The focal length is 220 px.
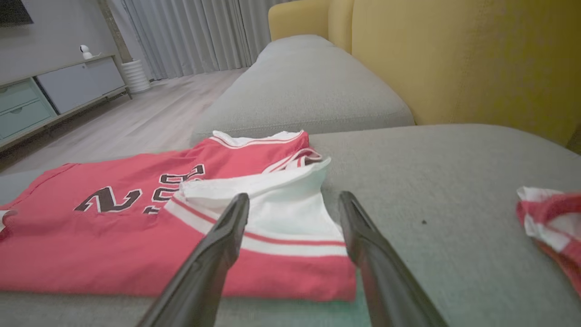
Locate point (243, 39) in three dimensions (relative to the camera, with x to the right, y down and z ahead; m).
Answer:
(-0.673, -1.988, 3.103)

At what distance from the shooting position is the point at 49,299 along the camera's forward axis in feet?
0.527

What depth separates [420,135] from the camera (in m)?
0.313

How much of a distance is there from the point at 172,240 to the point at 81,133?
7.642ft

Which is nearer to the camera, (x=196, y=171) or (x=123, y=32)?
(x=196, y=171)

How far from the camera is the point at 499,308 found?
12.5 centimetres

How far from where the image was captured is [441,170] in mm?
233

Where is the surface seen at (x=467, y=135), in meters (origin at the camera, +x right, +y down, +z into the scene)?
(0.243, -0.063, 0.302)

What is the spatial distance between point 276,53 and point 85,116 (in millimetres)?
2274

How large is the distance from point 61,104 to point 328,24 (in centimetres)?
252.1

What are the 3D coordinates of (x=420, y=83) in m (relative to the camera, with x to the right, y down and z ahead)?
(0.302, -0.229, 0.517)

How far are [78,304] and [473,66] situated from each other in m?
0.615

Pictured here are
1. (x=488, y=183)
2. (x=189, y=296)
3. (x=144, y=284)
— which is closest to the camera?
(x=189, y=296)

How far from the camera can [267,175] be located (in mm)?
208

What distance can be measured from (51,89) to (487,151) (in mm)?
2708

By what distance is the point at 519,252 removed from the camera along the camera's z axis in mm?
150

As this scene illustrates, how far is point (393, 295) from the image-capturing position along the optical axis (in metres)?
0.062

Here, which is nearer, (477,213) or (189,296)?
(189,296)

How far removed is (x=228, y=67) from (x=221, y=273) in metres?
3.793

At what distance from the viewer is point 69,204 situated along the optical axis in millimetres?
252

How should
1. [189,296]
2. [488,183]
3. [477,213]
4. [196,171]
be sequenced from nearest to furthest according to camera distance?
[189,296], [477,213], [488,183], [196,171]

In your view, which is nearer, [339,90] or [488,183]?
[488,183]

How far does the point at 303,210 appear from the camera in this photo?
0.603 feet
